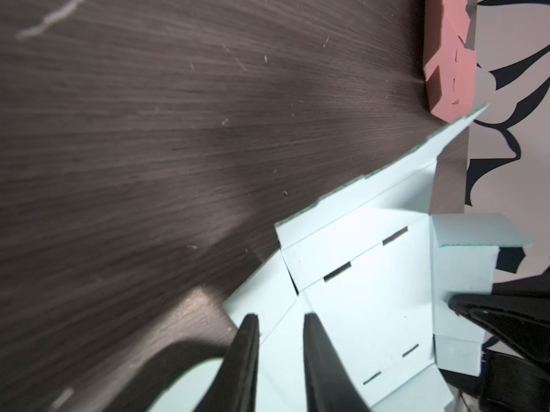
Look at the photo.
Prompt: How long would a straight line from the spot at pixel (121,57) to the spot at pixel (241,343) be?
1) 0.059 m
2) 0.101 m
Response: 2) 0.101 m

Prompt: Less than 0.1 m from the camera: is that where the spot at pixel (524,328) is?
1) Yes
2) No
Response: 2) No

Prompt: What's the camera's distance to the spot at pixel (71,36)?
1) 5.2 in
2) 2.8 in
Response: 2) 2.8 in

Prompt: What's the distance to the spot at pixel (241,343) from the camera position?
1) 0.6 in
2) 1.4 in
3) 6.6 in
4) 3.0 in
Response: 4) 3.0 in

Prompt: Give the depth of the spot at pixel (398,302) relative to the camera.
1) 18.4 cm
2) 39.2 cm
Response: 1) 18.4 cm

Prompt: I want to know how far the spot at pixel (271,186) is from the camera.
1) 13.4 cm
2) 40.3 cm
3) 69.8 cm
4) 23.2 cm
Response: 1) 13.4 cm

